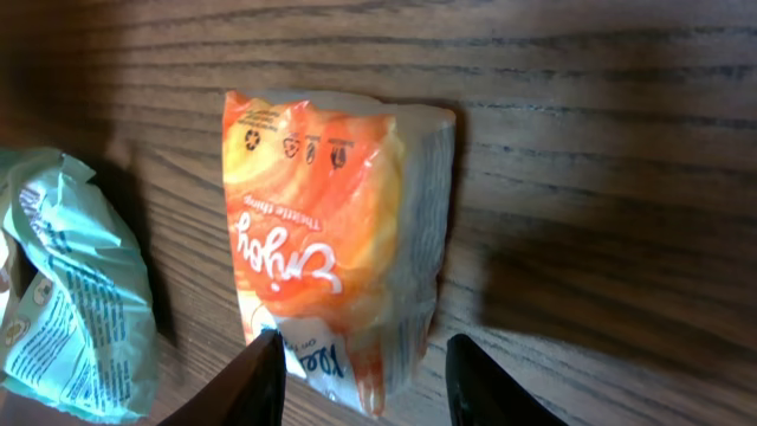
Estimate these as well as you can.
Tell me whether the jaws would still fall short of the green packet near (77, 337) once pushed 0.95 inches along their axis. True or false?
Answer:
true
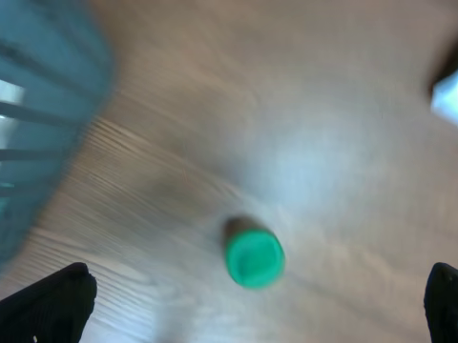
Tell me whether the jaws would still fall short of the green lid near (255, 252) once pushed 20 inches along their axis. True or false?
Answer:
false
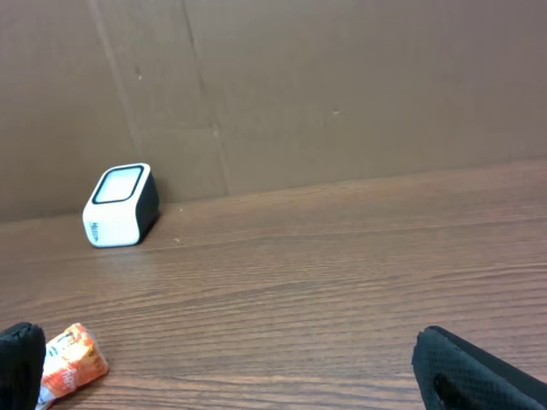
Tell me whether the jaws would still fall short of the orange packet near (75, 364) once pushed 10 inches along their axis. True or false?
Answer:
false
